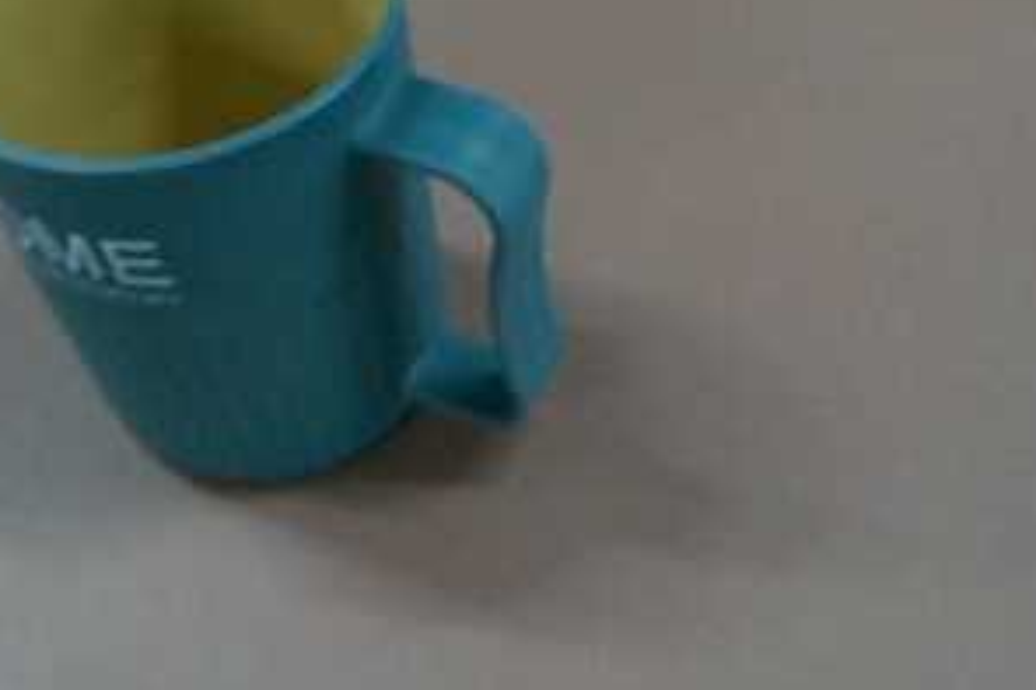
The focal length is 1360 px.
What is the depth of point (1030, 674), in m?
0.25
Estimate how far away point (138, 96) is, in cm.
27.7
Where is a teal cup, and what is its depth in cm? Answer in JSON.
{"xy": [159, 50], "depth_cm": 27.4}
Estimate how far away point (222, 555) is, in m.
0.27
